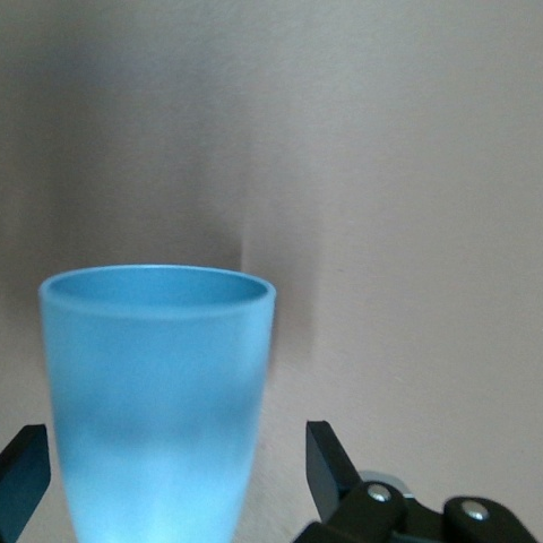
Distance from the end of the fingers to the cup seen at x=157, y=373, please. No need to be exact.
I'd put it at 6 cm.
